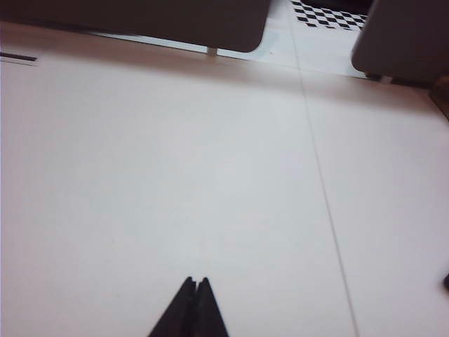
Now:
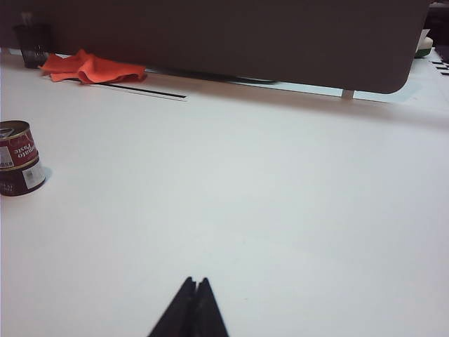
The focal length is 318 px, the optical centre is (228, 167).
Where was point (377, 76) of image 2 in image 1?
[236, 36]
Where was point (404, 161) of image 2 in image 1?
[253, 130]
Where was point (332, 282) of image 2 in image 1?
[188, 264]
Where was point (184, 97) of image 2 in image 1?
[35, 59]
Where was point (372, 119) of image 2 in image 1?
[232, 82]
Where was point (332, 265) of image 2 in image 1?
[188, 248]
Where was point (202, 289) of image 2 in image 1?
on the gripper
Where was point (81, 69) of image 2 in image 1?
out of view
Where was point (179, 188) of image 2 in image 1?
[42, 191]
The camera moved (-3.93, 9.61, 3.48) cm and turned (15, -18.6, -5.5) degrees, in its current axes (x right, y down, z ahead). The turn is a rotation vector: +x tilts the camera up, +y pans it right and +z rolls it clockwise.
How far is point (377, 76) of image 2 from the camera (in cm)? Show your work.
Match in image 1: (236, 36)
Lens distortion: small
With the camera's turn undone = (236, 36) rotated by (-15, 18.6, 5.5) degrees = (349, 127)
Disparity in y = 127 - 76 = 51 px
Pixels from centre = 127 - 167 = -40 px
Depth = (focal length * move down - pixels from centre * move ahead) / disparity = (318 * 9.61 - (-40) * 3.48) / 51 = (3055.98 - (-139.2)) / 51 = 3195.18 / 51 = 62.7 cm
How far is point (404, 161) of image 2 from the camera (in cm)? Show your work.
Match in image 1: (253, 130)
Lens distortion: small
With the camera's turn undone = (253, 130) rotated by (-15, 18.6, 5.5) degrees = (364, 223)
Disparity in y = 223 - 161 = 62 px
Pixels from centre = 223 - 167 = 56 px
Depth = (focal length * move down - pixels from centre * move ahead) / disparity = (318 * 9.61 - 56 * 3.48) / 62 = (3055.98 - 194.88) / 62 = 2861.1 / 62 = 46.1 cm
